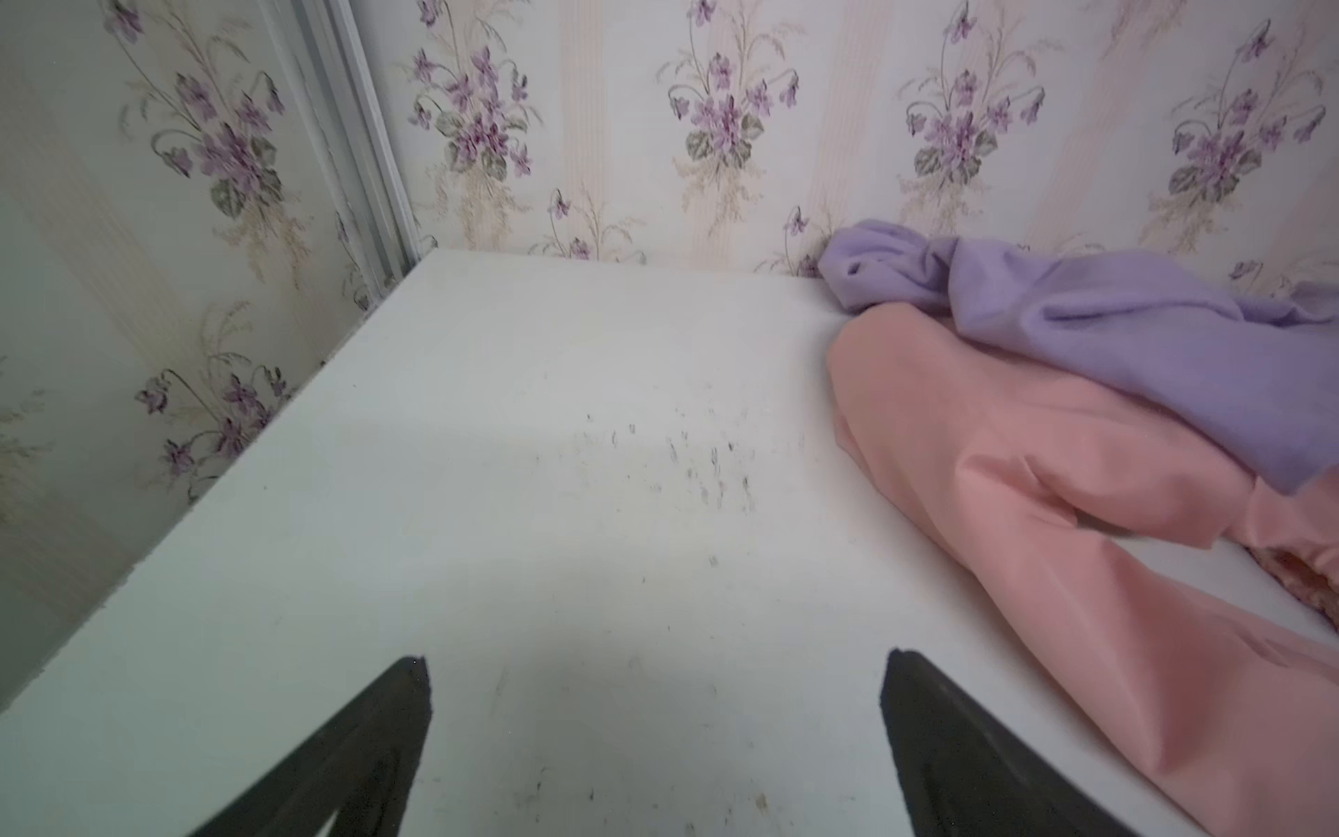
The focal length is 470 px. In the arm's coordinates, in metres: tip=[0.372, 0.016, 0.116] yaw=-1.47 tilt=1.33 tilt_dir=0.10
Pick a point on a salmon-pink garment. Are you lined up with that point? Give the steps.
Salmon-pink garment: pixel (987, 440)
Where the gripper would land if it went straight down: (654, 820)
Offset right in the image ≈ 0.142 m
Offset up in the image ≈ 0.105 m
Image right, in the arm's axes = (cos(yaw), sin(yaw)) = (cos(-1.47), sin(-1.47)) = (0.101, -0.995)
Image up, in the arm's axes = (-sin(yaw), cos(yaw)) = (0.995, 0.101)
Move = offset right × image right + offset up × image up = 0.142 × (0.101, -0.995) + 0.105 × (0.995, 0.101) = (0.119, -0.131) m
Target = tip + move = (0.372, 0.016) + (0.119, -0.131) = (0.491, -0.115) m
Distance to move = √(0.119² + (-0.131)²) = 0.177 m
Lined up (within 0.02 m)? 0.177 ≥ 0.02, so no
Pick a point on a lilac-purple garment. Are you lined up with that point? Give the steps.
Lilac-purple garment: pixel (1118, 318)
Where the gripper would land if it went straight down: (654, 820)
Offset right in the image ≈ 0.240 m
Offset up in the image ≈ 0.172 m
Image right, in the arm's axes = (cos(yaw), sin(yaw)) = (cos(-1.47), sin(-1.47)) = (0.101, -0.995)
Image up, in the arm's axes = (-sin(yaw), cos(yaw)) = (0.995, 0.101)
Move = offset right × image right + offset up × image up = 0.240 × (0.101, -0.995) + 0.172 × (0.995, 0.101) = (0.195, -0.221) m
Target = tip + move = (0.372, 0.016) + (0.195, -0.221) = (0.567, -0.205) m
Distance to move = √(0.195² + (-0.221)²) = 0.295 m
Lined up (within 0.02 m)? 0.295 ≥ 0.02, so no
